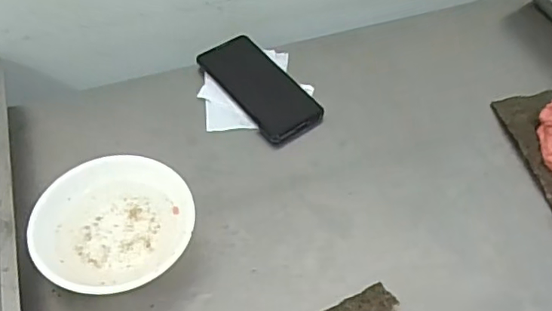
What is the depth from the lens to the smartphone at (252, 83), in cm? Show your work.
Edge pixels: (222, 43), (303, 132)
Physical size across the line of sight: about 14.6 cm
Apparent size = sqrt((303 - 222)^2 + (132 - 43)^2) = 120 px
Focal length: about 560 px
Depth = focal length * physical size / apparent size = 560 * 14.6 / 120 = 68.1 cm
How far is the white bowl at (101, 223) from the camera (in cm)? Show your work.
Edge pixels: (27, 223), (194, 223)
Physical size across the line of sight: about 16.0 cm
Apparent size = 194 - 27 = 167 px
Depth = focal length * physical size / apparent size = 560 * 16.0 / 167 = 53.7 cm
